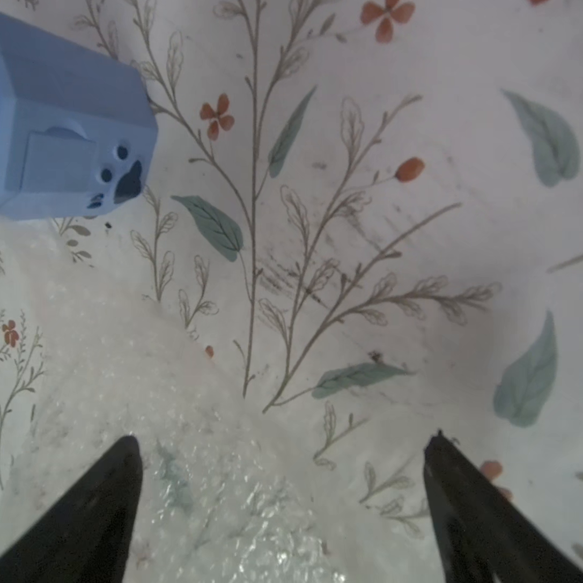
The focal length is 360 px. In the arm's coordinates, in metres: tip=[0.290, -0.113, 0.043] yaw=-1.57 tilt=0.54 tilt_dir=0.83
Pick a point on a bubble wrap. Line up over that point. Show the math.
Bubble wrap: at (228, 521)
Going straight down, the gripper lands at: (325, 398)
Error right in the image ≈ -0.042 m
Error up in the image ≈ -0.061 m
Image right, in the arm's axes = (cos(yaw), sin(yaw)) = (cos(-1.57), sin(-1.57)) = (0.001, -1.000)
Image up, in the arm's axes = (-sin(yaw), cos(yaw)) = (1.000, 0.001)
Move = error right × image right + error up × image up = -0.042 × (0.001, -1.000) + (-0.061) × (1.000, 0.001) = (-0.061, 0.042) m
New position = tip + move = (0.290, -0.113) + (-0.061, 0.042) = (0.229, -0.071) m
Length of the move = √((-0.061)² + 0.042²) = 0.074 m
Already lined up (within 0.02 m)? 0.074 ≥ 0.02, so no
